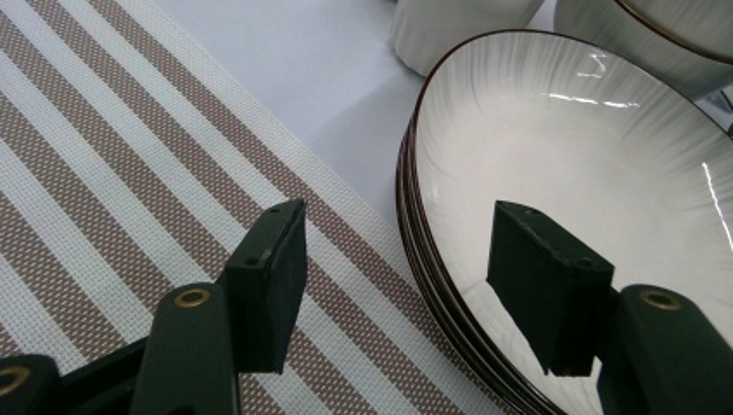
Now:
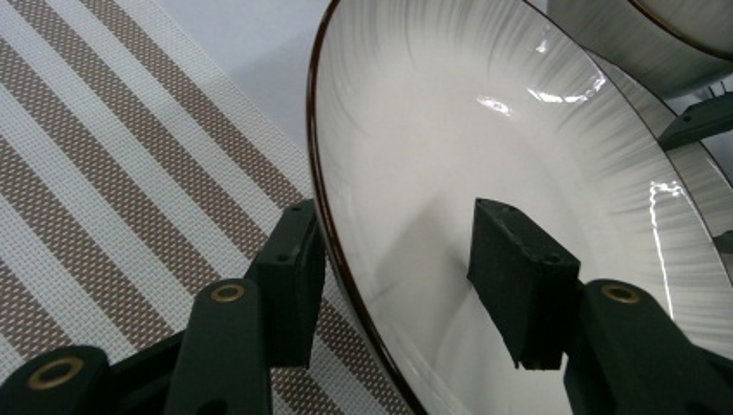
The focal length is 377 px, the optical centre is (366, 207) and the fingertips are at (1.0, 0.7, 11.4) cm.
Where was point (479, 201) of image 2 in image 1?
[500, 203]
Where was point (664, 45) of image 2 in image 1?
[672, 53]
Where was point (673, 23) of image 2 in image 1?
[676, 33]
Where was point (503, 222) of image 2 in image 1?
[529, 225]
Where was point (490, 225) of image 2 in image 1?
[513, 228]
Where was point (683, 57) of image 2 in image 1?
[692, 63]
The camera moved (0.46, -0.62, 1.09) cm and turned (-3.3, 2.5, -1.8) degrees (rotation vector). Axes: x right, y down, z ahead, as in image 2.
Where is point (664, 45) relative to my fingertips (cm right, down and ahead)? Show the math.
In image 1: (672, 53)
Lens distortion: small
Without the rotation = (672, 53) rotated by (3.3, -2.5, 1.8) degrees = (657, 42)
Disparity in x = 657 - 664 = -7 px, too small to triangulate
Estimated depth: about 17.4 cm
Right of the camera: about 13.9 cm
Down from the camera: about -7.6 cm
Offset = (right, down, depth) - fingertips = (13.9, -7.6, 17.4) - (1.0, 0.7, 11.4) = (12.9, -8.3, 6.0) cm
Would the fingertips close on that exact spot? no
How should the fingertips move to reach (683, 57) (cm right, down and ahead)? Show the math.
In image 1: (692, 63)
Lens distortion: small
Without the rotation = (692, 63) rotated by (3.3, -2.5, 1.8) degrees = (676, 53)
Disparity in x = 676 - 683 = -7 px, too small to triangulate
Estimated depth: about 17.6 cm
Right of the camera: about 15.0 cm
Down from the camera: about -7.1 cm
Offset = (right, down, depth) - fingertips = (15.0, -7.1, 17.6) - (1.0, 0.7, 11.4) = (14.0, -7.8, 6.2) cm
Would the fingertips close on that exact spot? no
